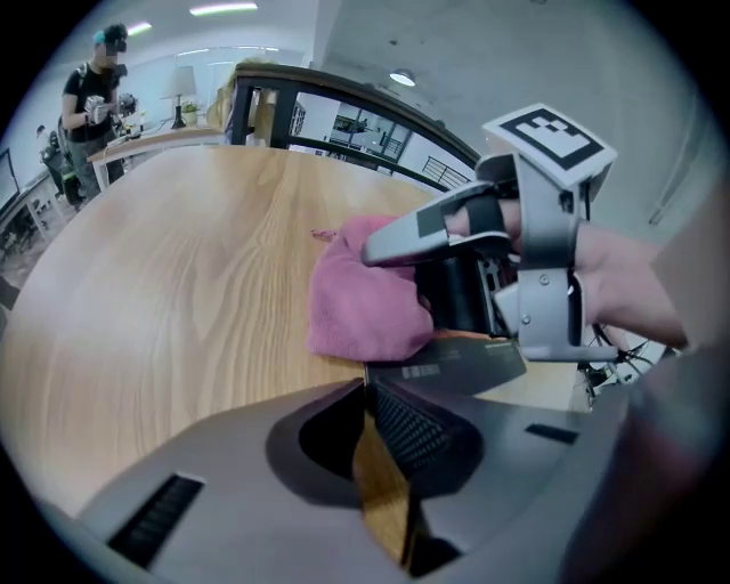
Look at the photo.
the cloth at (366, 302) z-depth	4 in.
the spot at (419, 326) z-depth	4 in.
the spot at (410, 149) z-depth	196 in.
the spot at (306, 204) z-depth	9 in.
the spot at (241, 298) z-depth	4 in.
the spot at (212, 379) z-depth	3 in.
